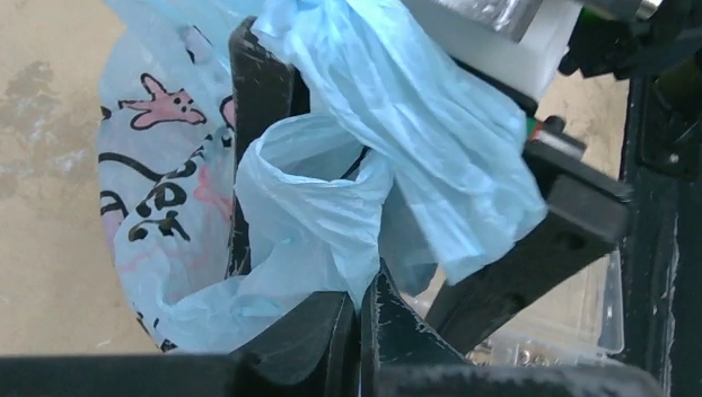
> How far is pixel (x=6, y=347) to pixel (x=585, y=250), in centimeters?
37.0
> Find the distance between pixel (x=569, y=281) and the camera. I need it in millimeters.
426
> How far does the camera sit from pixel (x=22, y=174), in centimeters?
37.3
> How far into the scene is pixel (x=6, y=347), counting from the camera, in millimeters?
339
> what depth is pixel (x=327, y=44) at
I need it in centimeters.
10.9
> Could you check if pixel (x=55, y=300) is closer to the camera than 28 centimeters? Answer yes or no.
No
